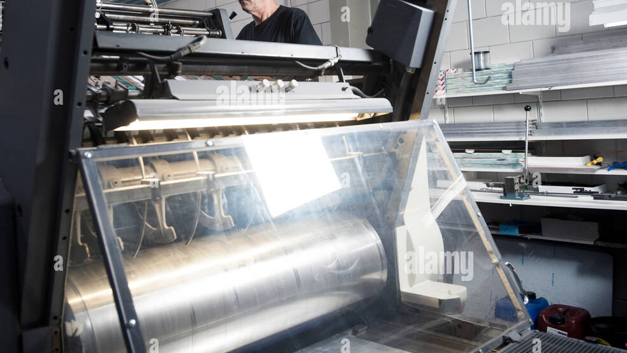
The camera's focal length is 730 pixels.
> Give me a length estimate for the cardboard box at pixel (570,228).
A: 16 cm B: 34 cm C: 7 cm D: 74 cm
B
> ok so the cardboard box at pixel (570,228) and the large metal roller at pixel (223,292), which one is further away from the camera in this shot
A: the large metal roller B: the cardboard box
B
